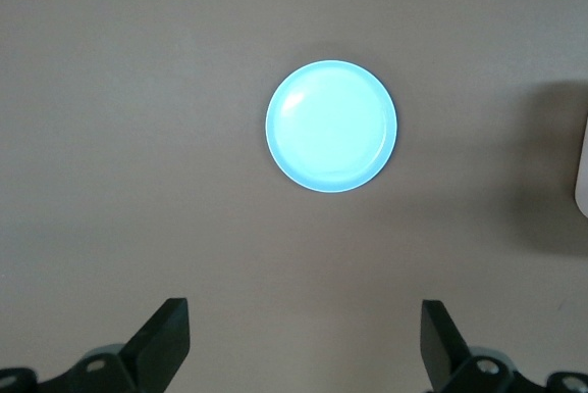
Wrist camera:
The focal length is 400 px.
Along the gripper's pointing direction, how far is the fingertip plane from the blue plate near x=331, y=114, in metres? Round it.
Something like 0.42 m.
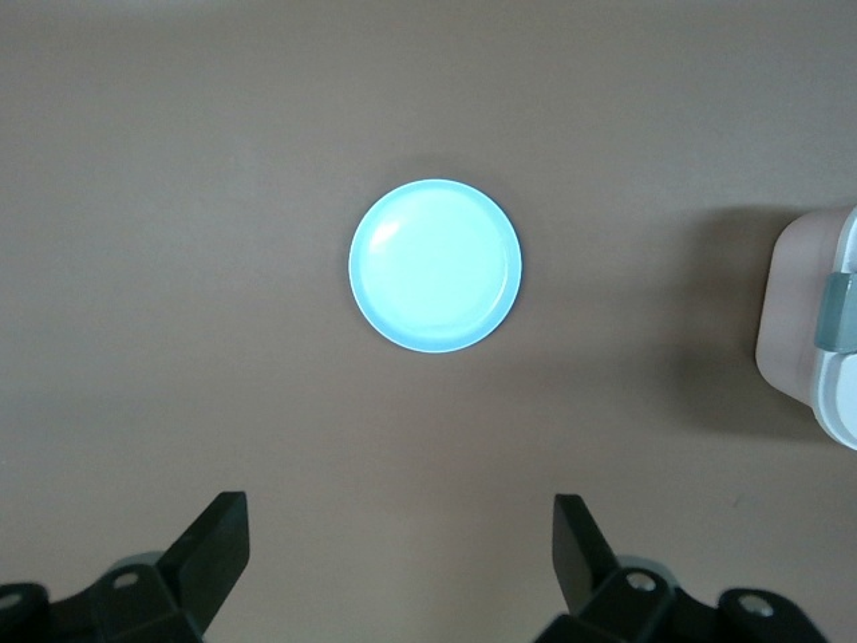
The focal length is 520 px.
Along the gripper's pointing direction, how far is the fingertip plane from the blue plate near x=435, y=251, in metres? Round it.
Something like 0.42 m.
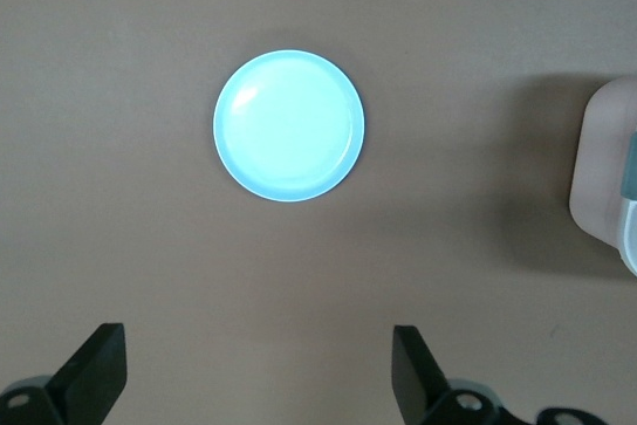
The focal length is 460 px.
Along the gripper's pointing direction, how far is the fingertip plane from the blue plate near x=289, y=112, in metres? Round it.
Something like 0.42 m.
